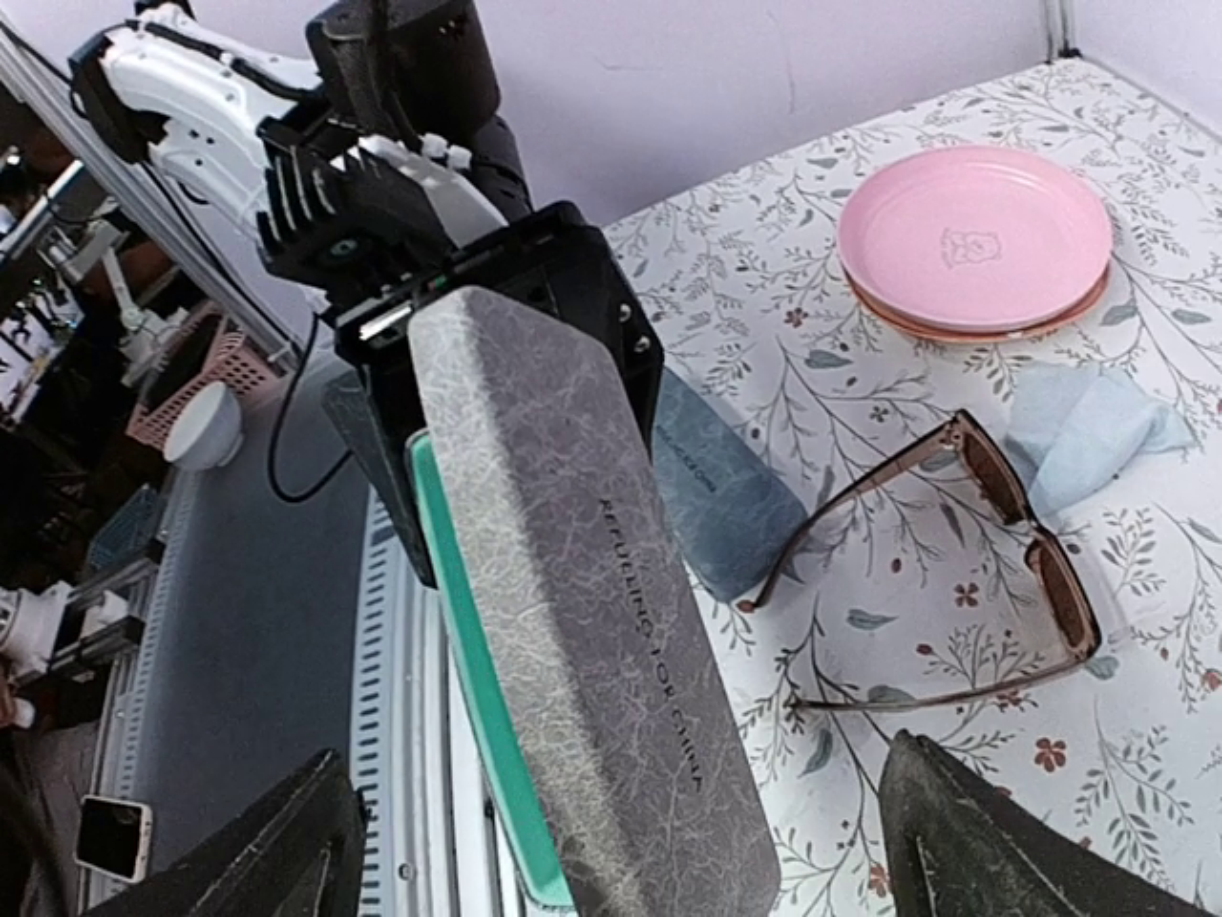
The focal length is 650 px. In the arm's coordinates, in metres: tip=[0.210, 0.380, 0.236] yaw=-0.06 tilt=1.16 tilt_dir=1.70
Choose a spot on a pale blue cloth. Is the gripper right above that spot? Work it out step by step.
Pale blue cloth: at (1079, 421)
Spot straight below the gripper: (675, 806)
Offset right in the picture: about 0.187 m
Offset up in the picture: about 0.180 m
Picture right, in the arm's axes = (cos(yaw), sin(yaw)) = (cos(-0.06), sin(-0.06)) = (0.998, -0.060)
Picture up, in the arm's axes = (-sin(yaw), cos(yaw)) = (0.060, 0.998)
Move = offset right * picture right + offset up * picture up = 0.187 * (0.998, -0.060) + 0.180 * (0.060, 0.998) = (0.197, 0.168) m
Target = tip + move = (0.210, 0.380) + (0.197, 0.168) = (0.407, 0.548) m
Distance to move = sqrt(0.197^2 + 0.168^2) = 0.259 m
Lined up (within 0.02 m)? 0.259 >= 0.02, so no
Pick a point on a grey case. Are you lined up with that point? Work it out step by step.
Grey case: at (613, 688)
Spot straight below the gripper: (675, 806)
Offset right in the picture: about -0.005 m
Offset up in the picture: about 0.020 m
Picture right, in the arm's axes = (cos(yaw), sin(yaw)) = (cos(-0.06), sin(-0.06)) = (0.998, -0.060)
Picture up, in the arm's axes = (-sin(yaw), cos(yaw)) = (0.060, 0.998)
Move = offset right * picture right + offset up * picture up = -0.005 * (0.998, -0.060) + 0.020 * (0.060, 0.998) = (-0.004, 0.020) m
Target = tip + move = (0.210, 0.380) + (-0.004, 0.020) = (0.206, 0.400) m
Distance to move = sqrt((-0.004)^2 + 0.020^2) = 0.02040 m
Lined up (within 0.02 m)? 0.02040 >= 0.02, so no
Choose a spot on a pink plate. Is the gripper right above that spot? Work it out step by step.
Pink plate: at (978, 239)
Spot straight below the gripper: (675, 806)
Offset right in the picture: about 0.193 m
Offset up in the picture: about 0.345 m
Picture right, in the arm's axes = (cos(yaw), sin(yaw)) = (cos(-0.06), sin(-0.06)) = (0.998, -0.060)
Picture up, in the arm's axes = (-sin(yaw), cos(yaw)) = (0.060, 0.998)
Move = offset right * picture right + offset up * picture up = 0.193 * (0.998, -0.060) + 0.345 * (0.060, 0.998) = (0.213, 0.333) m
Target = tip + move = (0.210, 0.380) + (0.213, 0.333) = (0.423, 0.713) m
Distance to move = sqrt(0.213^2 + 0.333^2) = 0.395 m
Lined up (within 0.02 m)? 0.395 >= 0.02, so no
